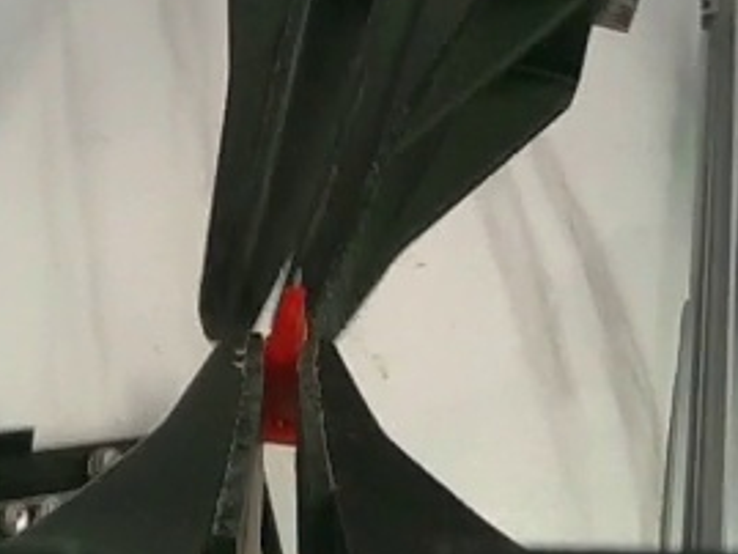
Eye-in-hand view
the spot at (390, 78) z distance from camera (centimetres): 15.4
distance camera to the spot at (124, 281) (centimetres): 36.6
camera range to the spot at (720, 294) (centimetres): 47.3
